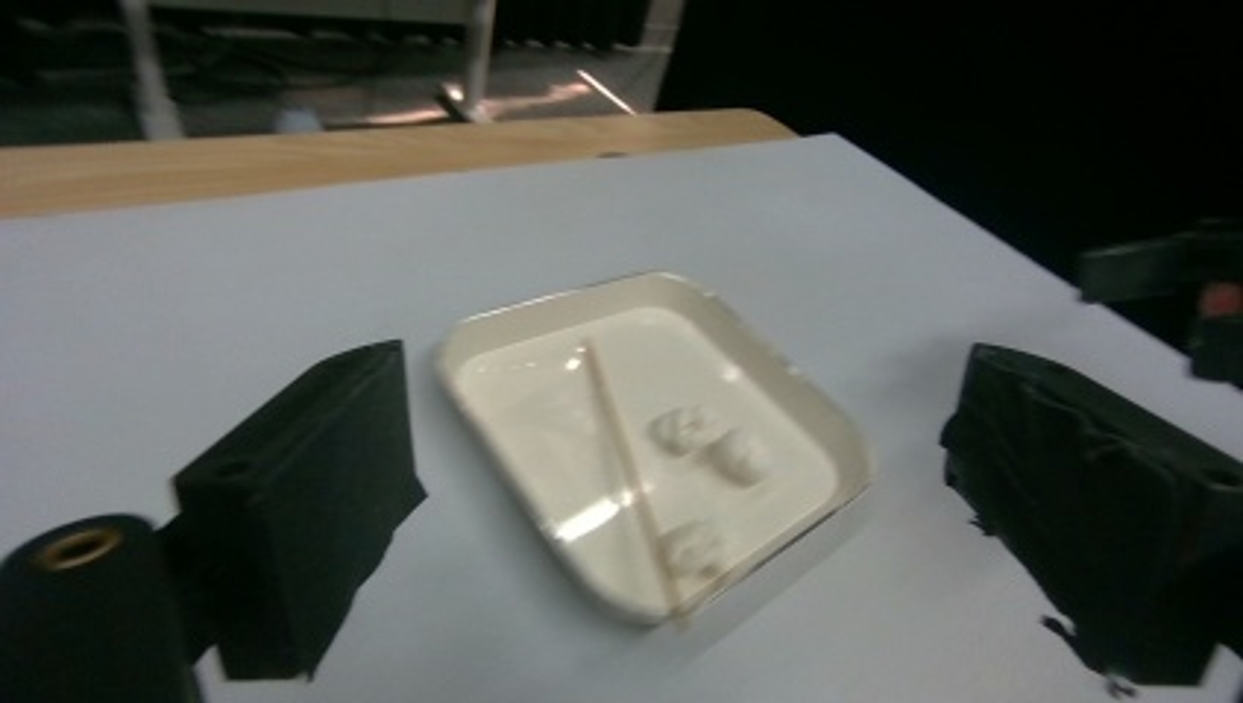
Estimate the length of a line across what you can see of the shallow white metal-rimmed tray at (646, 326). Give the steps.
Actual size ~ 14.6 cm
Edge pixels: (568, 294), (756, 563)
Size in pixels = sqrt((756 - 568)**2 + (563 - 294)**2) = 328 px
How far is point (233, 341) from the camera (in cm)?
25.3
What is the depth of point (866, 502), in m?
0.28
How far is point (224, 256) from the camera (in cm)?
28.5
